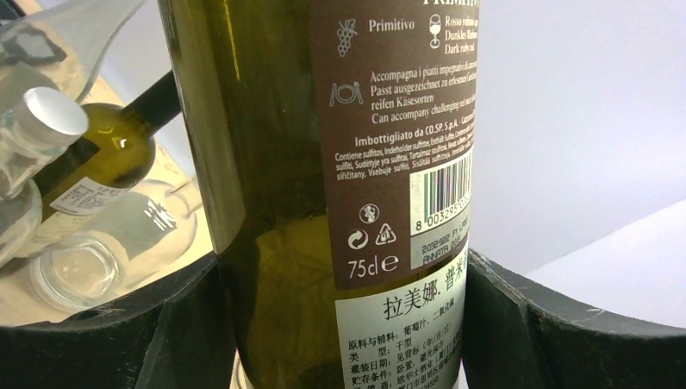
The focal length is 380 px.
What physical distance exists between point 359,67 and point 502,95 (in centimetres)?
62.8

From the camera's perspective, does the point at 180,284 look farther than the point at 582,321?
Yes

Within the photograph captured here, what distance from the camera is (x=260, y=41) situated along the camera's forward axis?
2.64 inches

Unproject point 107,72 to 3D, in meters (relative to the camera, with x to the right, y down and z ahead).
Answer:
(-0.409, -0.212, 0.653)

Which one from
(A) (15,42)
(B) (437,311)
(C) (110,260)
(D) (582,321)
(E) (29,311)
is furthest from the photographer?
(C) (110,260)

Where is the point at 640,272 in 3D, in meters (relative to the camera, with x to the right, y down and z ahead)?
(0.546, 0.144, 0.664)

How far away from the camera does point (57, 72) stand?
0.330 meters

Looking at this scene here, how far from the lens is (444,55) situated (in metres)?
0.073

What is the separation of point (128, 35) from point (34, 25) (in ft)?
1.171

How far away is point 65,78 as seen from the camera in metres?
0.336

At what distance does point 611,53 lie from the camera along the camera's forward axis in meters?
0.582

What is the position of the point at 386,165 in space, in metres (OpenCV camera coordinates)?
(0.009, -0.006, 0.074)

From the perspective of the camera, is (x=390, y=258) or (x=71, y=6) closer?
(x=390, y=258)

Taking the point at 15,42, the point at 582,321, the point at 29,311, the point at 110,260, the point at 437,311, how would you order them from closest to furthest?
the point at 582,321 < the point at 437,311 < the point at 15,42 < the point at 29,311 < the point at 110,260

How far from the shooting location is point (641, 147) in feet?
2.124

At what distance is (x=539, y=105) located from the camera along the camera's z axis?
2.050 ft

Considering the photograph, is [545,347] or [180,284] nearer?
[545,347]

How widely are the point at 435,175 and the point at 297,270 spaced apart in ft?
0.117

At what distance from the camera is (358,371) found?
8.8cm

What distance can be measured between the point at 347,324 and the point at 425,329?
0.021 meters

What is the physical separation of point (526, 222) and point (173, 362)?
0.762 m

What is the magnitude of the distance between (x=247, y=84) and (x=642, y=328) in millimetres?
80

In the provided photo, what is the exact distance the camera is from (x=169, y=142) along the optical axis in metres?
0.695
